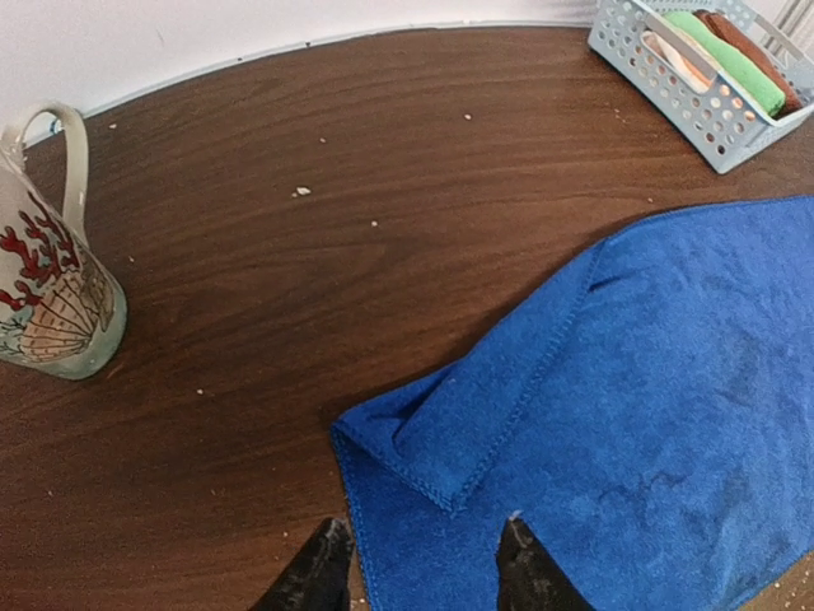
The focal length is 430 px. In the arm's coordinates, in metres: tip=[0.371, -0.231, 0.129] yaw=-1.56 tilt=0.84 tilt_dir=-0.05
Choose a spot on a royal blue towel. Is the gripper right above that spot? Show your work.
Royal blue towel: at (631, 410)
Going straight down, the gripper lands at: (406, 517)
Error right in the image ≈ 0.131 m
Error up in the image ≈ 0.054 m
Image right, in the arm's axes = (cos(yaw), sin(yaw)) = (cos(-1.56), sin(-1.56)) = (0.011, -1.000)
Image up, in the arm's axes = (-sin(yaw), cos(yaw)) = (1.000, 0.011)
Move = error right * image right + error up * image up = 0.131 * (0.011, -1.000) + 0.054 * (1.000, 0.011) = (0.055, -0.130) m
New position = tip + move = (0.371, -0.231) + (0.055, -0.130) = (0.426, -0.361) m
Length of the move = sqrt(0.055^2 + (-0.130)^2) = 0.141 m
Lined up (within 0.02 m)? 0.141 >= 0.02, so no
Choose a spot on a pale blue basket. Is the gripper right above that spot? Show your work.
Pale blue basket: at (725, 124)
Going straight down, the gripper lands at: (406, 517)
Error right in the image ≈ 0.260 m
Error up in the image ≈ 0.271 m
Image right, in the arm's axes = (cos(yaw), sin(yaw)) = (cos(-1.56), sin(-1.56)) = (0.011, -1.000)
Image up, in the arm's axes = (-sin(yaw), cos(yaw)) = (1.000, 0.011)
Move = error right * image right + error up * image up = 0.260 * (0.011, -1.000) + 0.271 * (1.000, 0.011) = (0.274, -0.257) m
New position = tip + move = (0.371, -0.231) + (0.274, -0.257) = (0.645, -0.488) m
Length of the move = sqrt(0.274^2 + (-0.257)^2) = 0.376 m
Lined up (within 0.02 m)? 0.376 >= 0.02, so no
